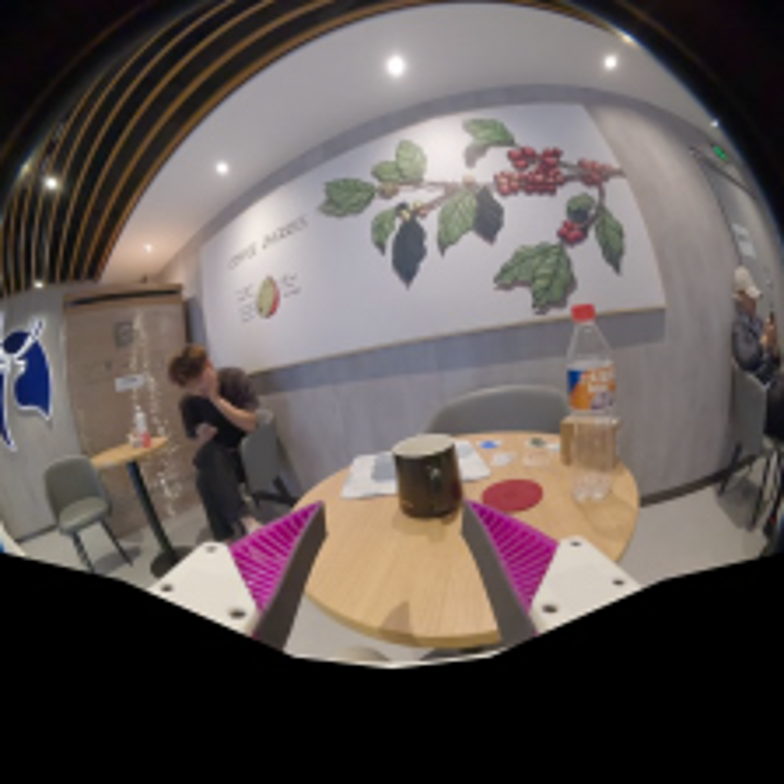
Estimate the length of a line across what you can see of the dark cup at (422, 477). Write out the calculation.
Physical size ≈ 8.5 cm
Endpoints: (396, 481), (455, 472)
Size in the image = √((455 - 396)² + (481 - 472)²) = 60 px
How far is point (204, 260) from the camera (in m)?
2.009
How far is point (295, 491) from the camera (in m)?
2.251
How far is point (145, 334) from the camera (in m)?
1.864
